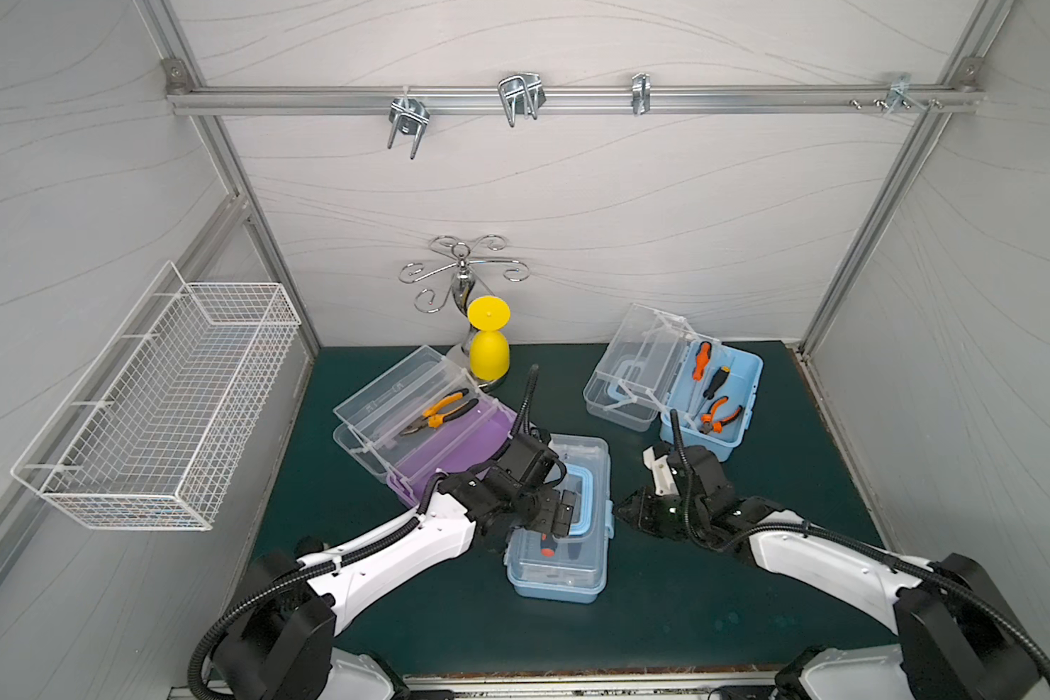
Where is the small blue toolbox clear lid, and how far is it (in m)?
(636, 381), 1.039 m
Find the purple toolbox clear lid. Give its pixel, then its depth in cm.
(412, 407), 98.8 cm
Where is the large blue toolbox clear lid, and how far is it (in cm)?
(540, 566), 80.5 cm
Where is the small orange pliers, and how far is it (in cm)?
(707, 422), 109.0 cm
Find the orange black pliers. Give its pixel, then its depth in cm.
(444, 410), 100.7 cm
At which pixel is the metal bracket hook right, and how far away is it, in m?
(900, 88), 0.784 m
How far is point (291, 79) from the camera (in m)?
0.82
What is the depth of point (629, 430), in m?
1.09
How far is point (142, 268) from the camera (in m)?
0.73
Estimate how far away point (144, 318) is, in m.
0.72
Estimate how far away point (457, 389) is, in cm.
102.7
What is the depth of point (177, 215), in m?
0.81
